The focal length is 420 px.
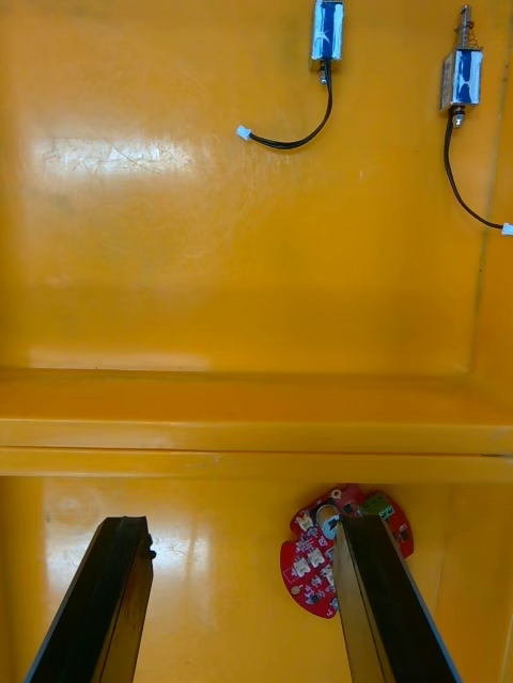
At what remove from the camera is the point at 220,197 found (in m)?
0.241

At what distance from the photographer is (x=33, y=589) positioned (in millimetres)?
287

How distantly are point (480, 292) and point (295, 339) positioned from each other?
116 mm

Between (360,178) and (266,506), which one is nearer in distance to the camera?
(360,178)

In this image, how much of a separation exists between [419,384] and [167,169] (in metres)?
0.195

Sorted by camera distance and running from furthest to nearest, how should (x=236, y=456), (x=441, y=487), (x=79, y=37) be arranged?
(x=441, y=487) > (x=79, y=37) > (x=236, y=456)

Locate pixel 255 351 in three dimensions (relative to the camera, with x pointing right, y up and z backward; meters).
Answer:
(0.006, -0.013, -0.258)

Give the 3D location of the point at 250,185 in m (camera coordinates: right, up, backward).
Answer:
(0.003, 0.084, -0.240)

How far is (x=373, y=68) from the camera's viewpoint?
0.230 m

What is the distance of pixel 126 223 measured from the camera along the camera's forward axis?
0.796 ft

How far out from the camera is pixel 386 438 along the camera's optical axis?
0.661 feet

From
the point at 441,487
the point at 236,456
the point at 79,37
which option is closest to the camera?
the point at 236,456

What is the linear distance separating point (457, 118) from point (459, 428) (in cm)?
16.3

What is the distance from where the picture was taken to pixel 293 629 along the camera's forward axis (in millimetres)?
295

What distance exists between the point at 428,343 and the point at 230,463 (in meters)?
0.144

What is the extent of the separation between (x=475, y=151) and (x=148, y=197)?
7.46 inches

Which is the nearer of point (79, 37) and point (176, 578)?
point (79, 37)

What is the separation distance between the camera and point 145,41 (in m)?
0.225

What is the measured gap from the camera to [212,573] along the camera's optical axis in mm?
286

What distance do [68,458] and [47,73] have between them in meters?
0.206

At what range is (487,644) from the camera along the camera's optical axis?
0.236 m

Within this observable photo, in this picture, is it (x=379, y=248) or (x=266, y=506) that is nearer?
(x=379, y=248)

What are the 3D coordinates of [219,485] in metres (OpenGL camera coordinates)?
(-0.017, -0.101, -0.275)
